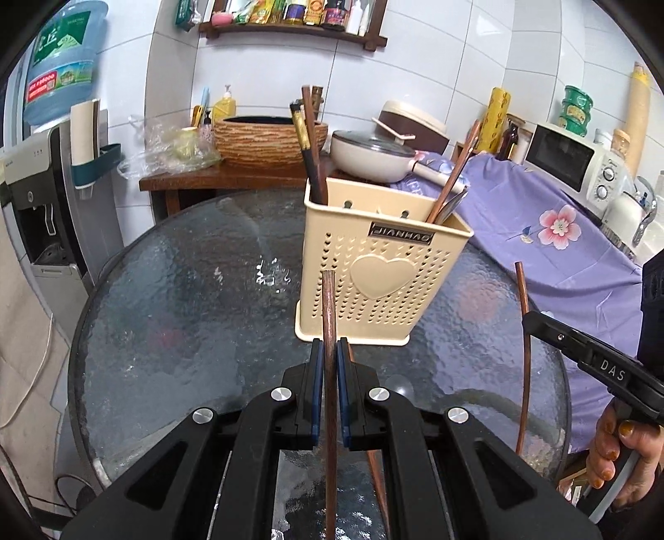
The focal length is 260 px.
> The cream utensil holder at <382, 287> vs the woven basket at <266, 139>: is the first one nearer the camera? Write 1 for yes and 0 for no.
1
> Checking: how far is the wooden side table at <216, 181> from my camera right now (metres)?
0.628 metres
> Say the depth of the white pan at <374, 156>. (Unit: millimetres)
669 millimetres
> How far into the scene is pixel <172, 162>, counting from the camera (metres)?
0.615 metres
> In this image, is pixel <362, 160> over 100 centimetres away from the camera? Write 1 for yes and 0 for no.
0
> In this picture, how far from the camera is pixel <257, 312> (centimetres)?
29.2 centimetres
